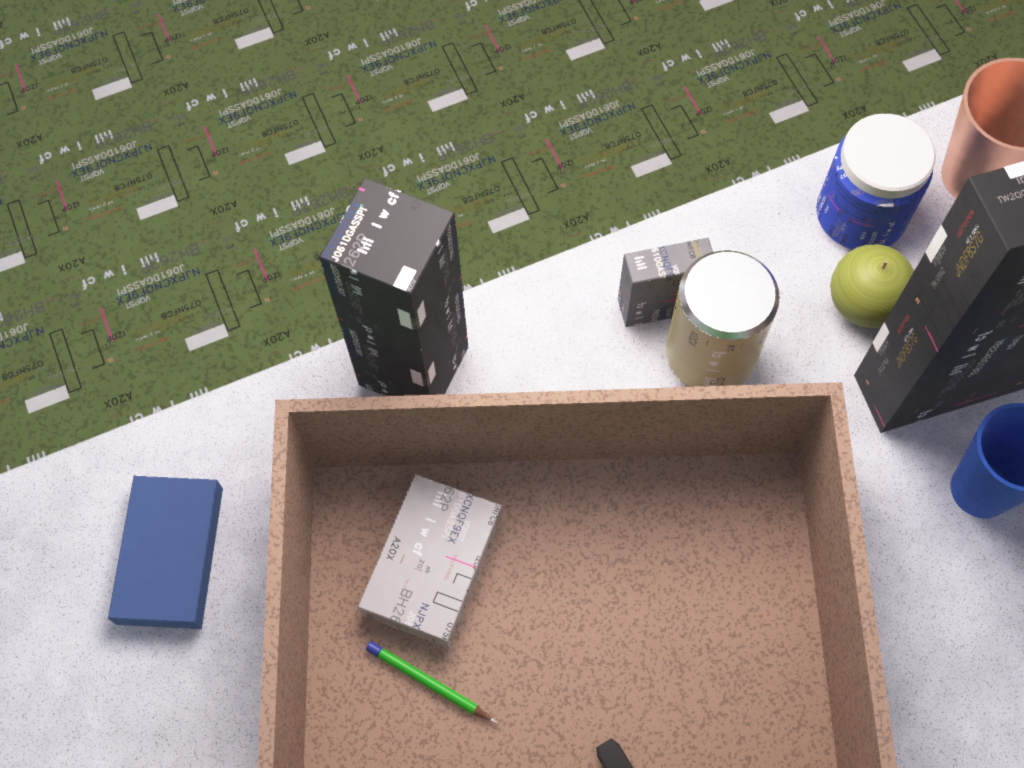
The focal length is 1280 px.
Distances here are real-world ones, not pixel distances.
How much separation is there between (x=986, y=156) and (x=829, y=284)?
15.7cm

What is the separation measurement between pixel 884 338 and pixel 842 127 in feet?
3.528

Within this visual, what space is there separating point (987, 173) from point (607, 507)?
38.0 cm

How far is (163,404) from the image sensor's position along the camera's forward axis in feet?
5.834

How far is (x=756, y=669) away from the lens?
0.941 metres

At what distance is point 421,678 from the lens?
934mm

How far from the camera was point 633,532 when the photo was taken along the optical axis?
98.3 cm

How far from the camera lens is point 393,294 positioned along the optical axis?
0.842m

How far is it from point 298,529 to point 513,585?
168 millimetres

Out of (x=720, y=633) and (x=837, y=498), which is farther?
(x=720, y=633)

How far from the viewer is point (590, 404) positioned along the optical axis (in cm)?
90.3

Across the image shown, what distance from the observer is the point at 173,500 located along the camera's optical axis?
0.977 metres

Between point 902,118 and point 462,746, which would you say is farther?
point 902,118

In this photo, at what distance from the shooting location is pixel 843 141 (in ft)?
3.376

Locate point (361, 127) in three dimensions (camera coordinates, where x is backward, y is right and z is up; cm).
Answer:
(-195.5, -23.0, 39.1)

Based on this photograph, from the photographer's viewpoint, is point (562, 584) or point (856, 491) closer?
point (856, 491)

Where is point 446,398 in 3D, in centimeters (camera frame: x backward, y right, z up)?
(-90.2, -4.6, -1.0)
